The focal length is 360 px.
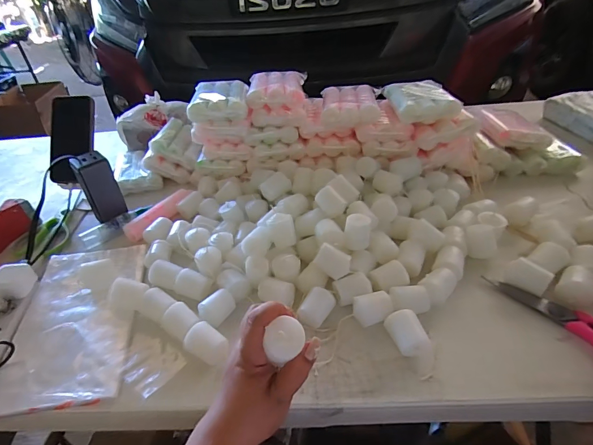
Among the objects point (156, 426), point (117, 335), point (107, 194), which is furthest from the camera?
point (107, 194)

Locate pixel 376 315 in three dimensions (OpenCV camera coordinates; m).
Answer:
(0.098, 0.115, 0.454)

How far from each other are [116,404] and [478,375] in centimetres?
40.3

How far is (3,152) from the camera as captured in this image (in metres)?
0.978

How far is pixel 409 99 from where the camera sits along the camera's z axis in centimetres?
63.7

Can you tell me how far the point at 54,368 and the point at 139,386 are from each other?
4.69 inches

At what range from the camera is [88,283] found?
0.513m

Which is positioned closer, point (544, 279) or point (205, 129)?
point (544, 279)

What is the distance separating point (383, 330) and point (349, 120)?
0.372 metres

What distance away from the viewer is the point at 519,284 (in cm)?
49.4

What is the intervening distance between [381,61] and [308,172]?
30.25 inches

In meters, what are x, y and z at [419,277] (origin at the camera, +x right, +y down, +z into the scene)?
(0.166, 0.075, 0.504)

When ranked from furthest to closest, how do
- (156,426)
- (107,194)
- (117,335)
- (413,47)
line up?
(413,47) > (107,194) > (117,335) > (156,426)

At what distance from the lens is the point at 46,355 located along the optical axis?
0.439 meters

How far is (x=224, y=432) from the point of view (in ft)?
0.945

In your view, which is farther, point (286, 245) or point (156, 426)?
point (286, 245)

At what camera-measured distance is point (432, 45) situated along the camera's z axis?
3.757ft

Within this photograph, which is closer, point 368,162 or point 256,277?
point 256,277

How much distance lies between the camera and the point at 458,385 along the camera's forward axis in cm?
39.9

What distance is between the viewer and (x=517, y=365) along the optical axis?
1.369 feet

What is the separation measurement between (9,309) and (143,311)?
18.8 centimetres

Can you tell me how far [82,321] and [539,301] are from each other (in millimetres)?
601

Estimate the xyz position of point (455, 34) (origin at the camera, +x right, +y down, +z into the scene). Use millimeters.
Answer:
(486, -580, 1146)
